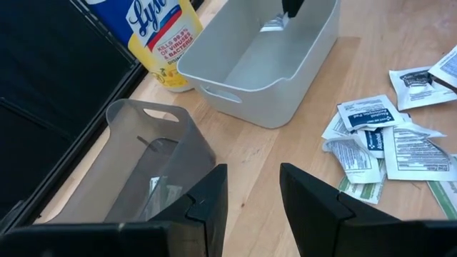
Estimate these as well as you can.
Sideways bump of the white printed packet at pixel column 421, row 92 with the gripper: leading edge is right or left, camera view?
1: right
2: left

1

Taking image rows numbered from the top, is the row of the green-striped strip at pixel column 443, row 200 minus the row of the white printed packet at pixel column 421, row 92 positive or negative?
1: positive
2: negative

1

